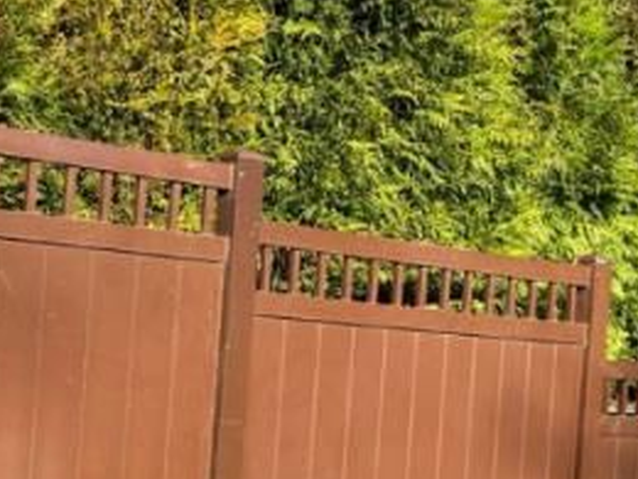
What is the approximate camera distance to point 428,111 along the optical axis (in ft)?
21.4

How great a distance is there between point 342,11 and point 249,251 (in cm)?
190

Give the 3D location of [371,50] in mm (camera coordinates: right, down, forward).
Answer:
(236, -837, 6491)

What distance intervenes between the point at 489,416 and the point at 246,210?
1.44 m

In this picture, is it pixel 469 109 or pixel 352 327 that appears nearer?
pixel 352 327

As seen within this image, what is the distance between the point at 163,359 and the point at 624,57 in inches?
166

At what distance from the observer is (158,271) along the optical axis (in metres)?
4.72

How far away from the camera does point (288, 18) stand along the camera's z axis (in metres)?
6.49

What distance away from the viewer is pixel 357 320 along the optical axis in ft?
17.2

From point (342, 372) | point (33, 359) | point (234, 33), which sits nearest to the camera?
point (33, 359)

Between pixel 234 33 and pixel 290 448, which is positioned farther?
pixel 234 33

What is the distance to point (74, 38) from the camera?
6.01 metres

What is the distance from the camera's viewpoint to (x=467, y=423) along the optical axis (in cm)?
562

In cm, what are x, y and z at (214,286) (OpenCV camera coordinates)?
(-35, 16, 486)

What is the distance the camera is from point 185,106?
240 inches

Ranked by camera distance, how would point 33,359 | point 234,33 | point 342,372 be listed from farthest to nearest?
1. point 234,33
2. point 342,372
3. point 33,359

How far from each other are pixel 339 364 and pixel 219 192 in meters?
0.77

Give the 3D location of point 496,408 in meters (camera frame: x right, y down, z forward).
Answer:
(0.71, 0.67, 5.73)

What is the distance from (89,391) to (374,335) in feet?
3.96

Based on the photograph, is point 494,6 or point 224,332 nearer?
point 224,332

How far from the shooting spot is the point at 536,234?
23.1 ft

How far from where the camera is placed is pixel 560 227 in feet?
24.1

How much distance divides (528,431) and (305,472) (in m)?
1.18
